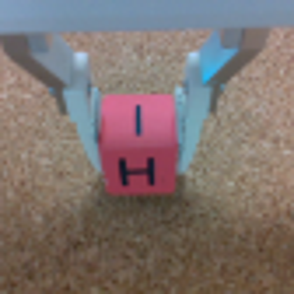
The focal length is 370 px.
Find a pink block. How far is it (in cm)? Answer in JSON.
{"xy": [138, 138], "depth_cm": 16.6}
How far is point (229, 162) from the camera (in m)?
0.214
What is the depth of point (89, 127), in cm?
16.2
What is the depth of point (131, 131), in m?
0.167
